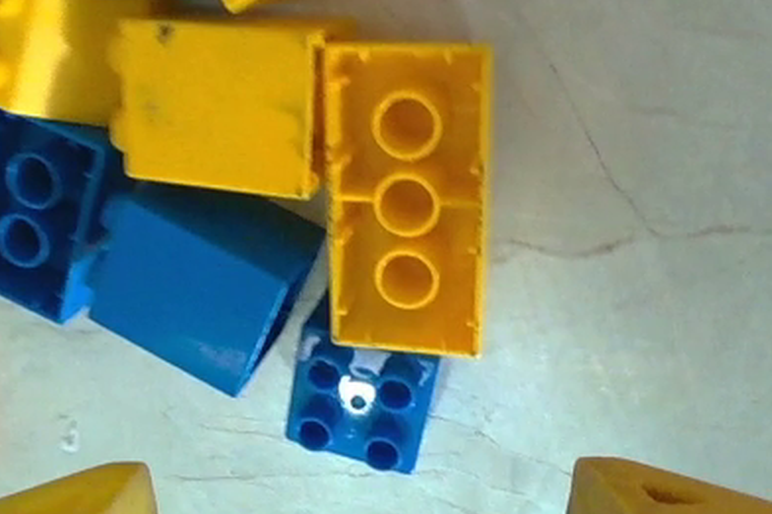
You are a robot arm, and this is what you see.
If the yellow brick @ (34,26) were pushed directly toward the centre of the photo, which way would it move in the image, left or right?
right
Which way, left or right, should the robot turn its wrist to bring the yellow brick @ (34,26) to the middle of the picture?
left
